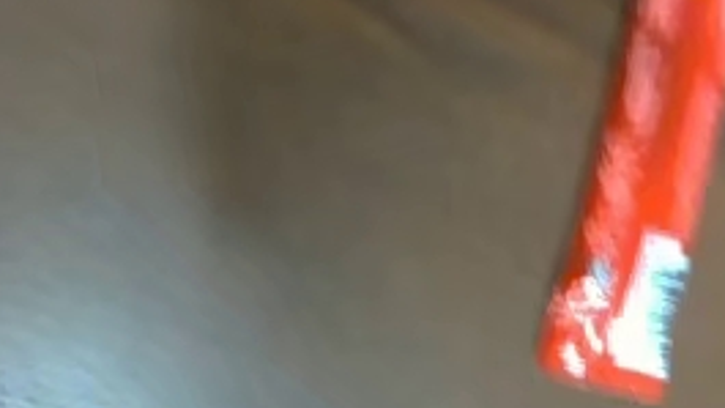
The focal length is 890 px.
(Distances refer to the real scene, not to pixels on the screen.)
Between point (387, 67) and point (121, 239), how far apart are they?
0.076m

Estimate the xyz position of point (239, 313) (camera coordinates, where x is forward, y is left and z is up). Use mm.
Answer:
(221, 29, -26)

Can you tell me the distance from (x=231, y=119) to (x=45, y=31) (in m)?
0.046

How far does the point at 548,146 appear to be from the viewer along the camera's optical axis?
0.754 feet

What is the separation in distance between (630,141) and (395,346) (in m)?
0.081

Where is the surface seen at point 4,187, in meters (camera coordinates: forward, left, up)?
(0.212, 0.081, 0.004)

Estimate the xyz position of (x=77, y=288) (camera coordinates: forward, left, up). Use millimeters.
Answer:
(215, 66, -19)

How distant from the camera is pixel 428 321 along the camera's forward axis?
8.98 inches

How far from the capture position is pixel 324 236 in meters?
0.223

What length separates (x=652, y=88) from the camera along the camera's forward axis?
22.8 cm

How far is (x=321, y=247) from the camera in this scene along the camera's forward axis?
223 millimetres

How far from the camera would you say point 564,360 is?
234 millimetres

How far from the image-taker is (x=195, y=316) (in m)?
0.220

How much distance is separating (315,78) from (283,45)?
0.011 m

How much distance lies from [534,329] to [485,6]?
0.279ft

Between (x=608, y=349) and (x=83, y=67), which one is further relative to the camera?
(x=608, y=349)

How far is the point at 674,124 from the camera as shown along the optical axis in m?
0.228

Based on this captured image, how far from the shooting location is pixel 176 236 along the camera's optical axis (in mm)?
218

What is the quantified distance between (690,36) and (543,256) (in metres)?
0.070
